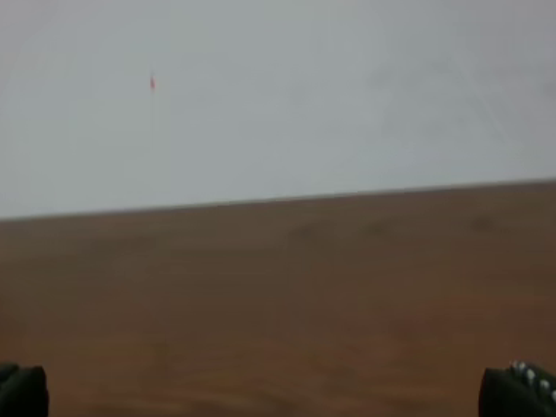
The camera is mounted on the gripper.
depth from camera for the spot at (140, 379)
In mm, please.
357 millimetres

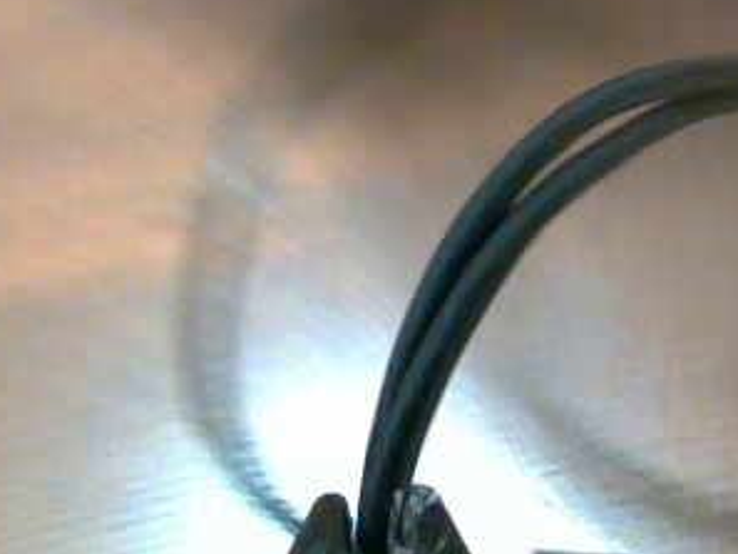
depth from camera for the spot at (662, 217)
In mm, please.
184 millimetres

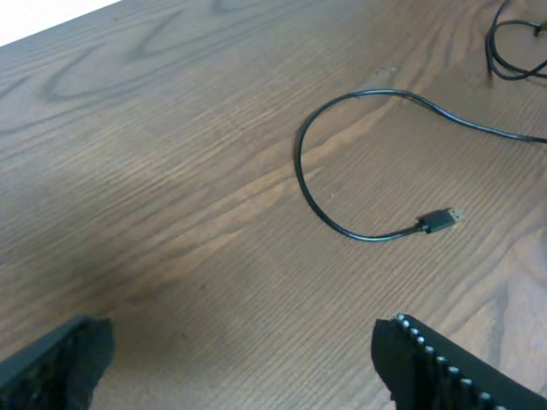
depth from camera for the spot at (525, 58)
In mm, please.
497 millimetres

